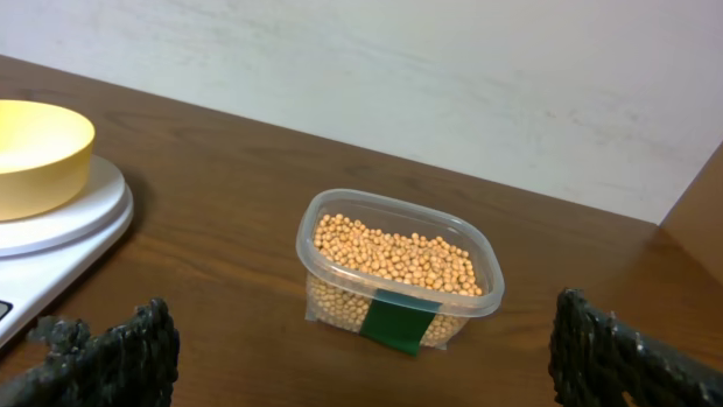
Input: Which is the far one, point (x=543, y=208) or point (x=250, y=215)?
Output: Point (x=543, y=208) is further.
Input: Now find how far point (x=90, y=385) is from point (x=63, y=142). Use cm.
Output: Roughly 32.4 cm in a straight line.
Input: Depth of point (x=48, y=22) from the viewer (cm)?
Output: About 54.0 cm from the camera.
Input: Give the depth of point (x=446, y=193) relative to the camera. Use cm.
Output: 55.4 cm from the camera.
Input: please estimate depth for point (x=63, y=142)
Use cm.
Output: I'd say 31.0 cm.
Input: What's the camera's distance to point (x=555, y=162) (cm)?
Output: 62.5 cm, roughly.
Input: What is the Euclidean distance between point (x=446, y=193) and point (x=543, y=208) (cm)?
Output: 16.9 cm
